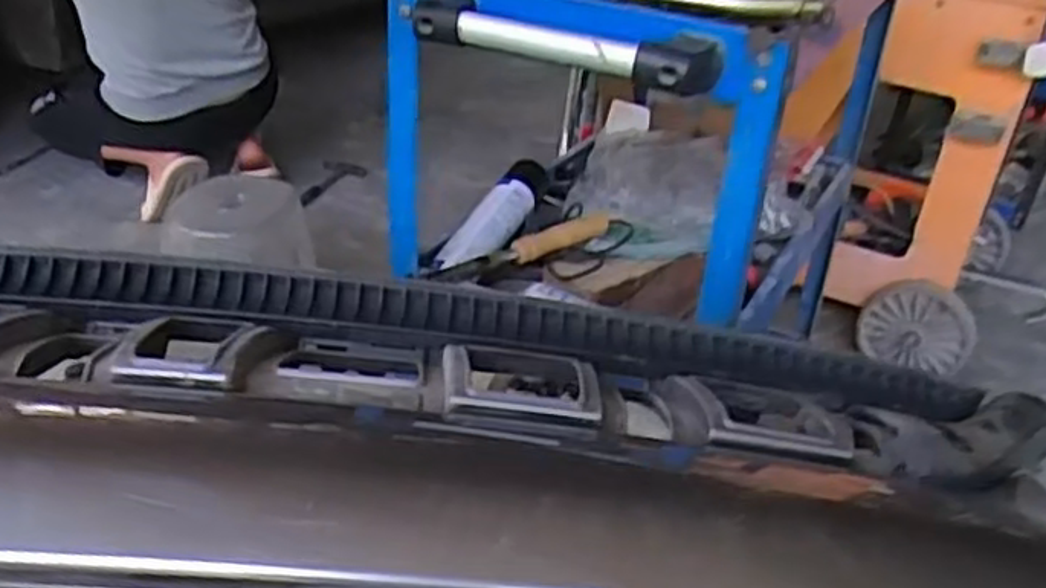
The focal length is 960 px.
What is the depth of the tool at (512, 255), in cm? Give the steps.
Edges: (440, 280), (614, 218)
True size parallel to the image plane ~ 19.7 cm
Size in pixels = sqrt((614 - 440)**2 + (280 - 218)**2) = 185 px
Distance from the camera = focal length * true size / size in pixels = 960 * 19.7 / 185 = 102.2 cm
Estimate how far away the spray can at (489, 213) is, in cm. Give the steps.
Edges: (536, 161), (443, 269)
True size parallel to the image plane ~ 16.1 cm
Size in pixels = sqrt((536 - 443)**2 + (269 - 161)**2) = 143 px
Distance from the camera = focal length * true size / size in pixels = 960 * 16.1 / 143 = 108.1 cm
